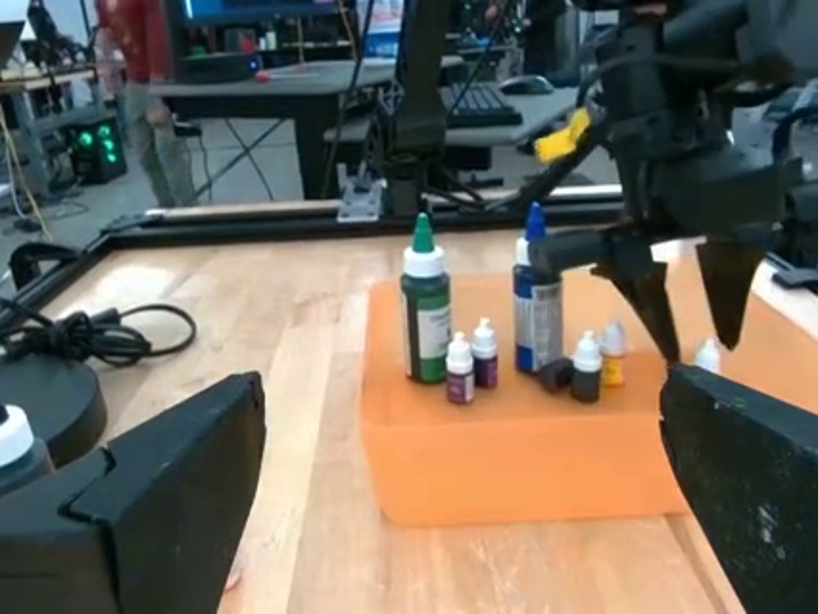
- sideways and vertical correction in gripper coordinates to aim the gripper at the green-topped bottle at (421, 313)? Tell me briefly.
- You'd move 0.2 centimeters to the right and 11.0 centimeters down.
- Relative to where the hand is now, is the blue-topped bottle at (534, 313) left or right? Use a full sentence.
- In this image, the blue-topped bottle at (534, 313) sits on the gripper's right.
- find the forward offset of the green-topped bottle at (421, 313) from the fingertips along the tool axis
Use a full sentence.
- The forward offset of the green-topped bottle at (421, 313) from the gripper's fingertips along the tool axis is 28.4 centimeters.
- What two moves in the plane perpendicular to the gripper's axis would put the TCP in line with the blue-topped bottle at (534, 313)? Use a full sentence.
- The gripper should go 7.7 centimeters to the right and 10.9 centimeters down.
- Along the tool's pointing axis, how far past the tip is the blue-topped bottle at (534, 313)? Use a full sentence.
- The forward offset of the blue-topped bottle at (534, 313) from the gripper's fingertips along the tool axis is 28.2 centimeters.
